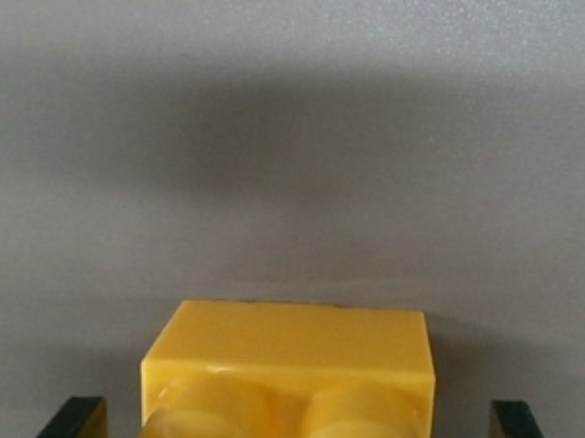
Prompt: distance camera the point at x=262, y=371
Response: about 6.4 in

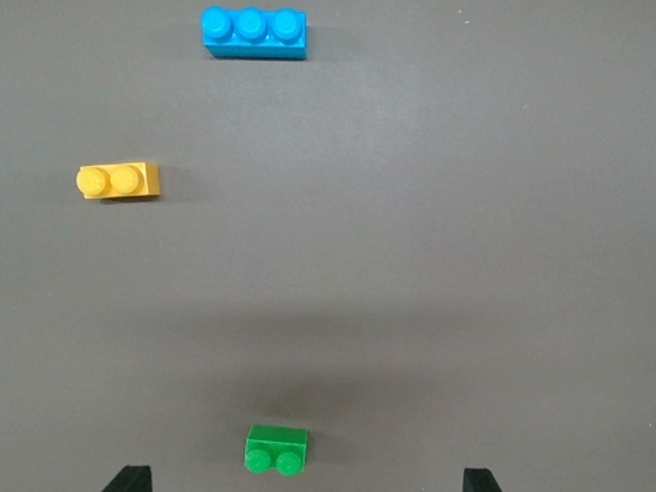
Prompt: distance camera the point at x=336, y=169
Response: about 21.6 in

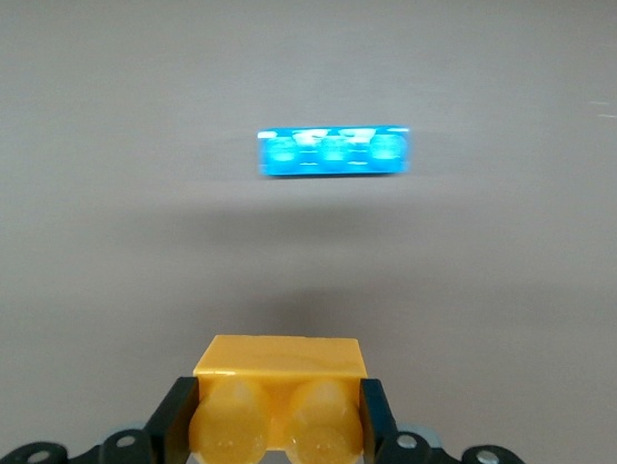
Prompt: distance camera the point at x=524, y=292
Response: about 13.3 in

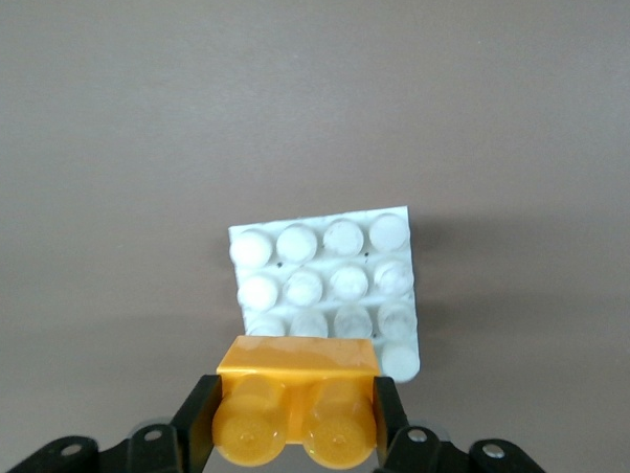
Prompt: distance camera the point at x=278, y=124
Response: about 11.2 in

